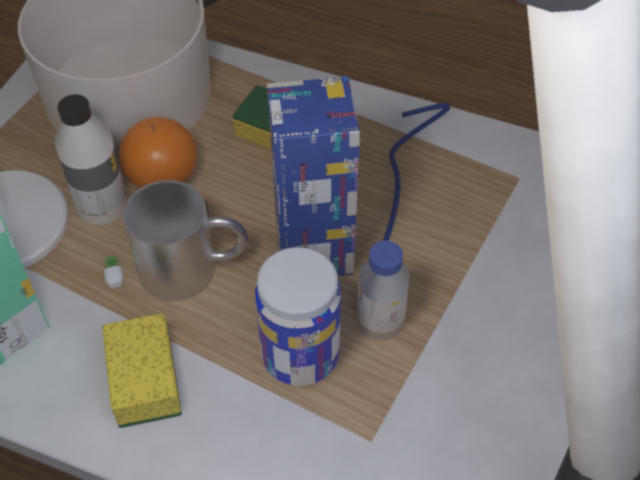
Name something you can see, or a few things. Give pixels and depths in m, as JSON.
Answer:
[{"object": "sponge", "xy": [141, 371], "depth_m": 0.861}, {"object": "plug", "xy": [113, 272], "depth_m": 0.960}]

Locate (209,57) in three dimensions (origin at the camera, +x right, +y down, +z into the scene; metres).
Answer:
(-0.135, -0.222, 1.167)

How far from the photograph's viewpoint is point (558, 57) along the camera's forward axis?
391mm

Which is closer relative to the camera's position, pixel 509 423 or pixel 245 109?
pixel 509 423

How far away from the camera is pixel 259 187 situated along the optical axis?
104.3cm

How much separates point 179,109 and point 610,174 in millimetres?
698

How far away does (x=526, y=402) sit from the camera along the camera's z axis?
887 mm

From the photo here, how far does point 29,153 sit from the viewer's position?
107.4 centimetres

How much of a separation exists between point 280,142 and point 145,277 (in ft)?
0.737

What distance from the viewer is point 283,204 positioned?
0.868 metres

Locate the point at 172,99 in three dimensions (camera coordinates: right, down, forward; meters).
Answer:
(-0.160, -0.152, 1.038)

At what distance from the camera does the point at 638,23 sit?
0.386 meters

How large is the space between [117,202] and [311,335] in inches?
11.71

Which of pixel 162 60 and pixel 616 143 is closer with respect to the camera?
pixel 616 143

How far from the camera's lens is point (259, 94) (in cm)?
108.2

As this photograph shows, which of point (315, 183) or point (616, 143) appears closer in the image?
point (616, 143)

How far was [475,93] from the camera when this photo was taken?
2.188 meters

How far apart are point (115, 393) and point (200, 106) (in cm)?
38.2
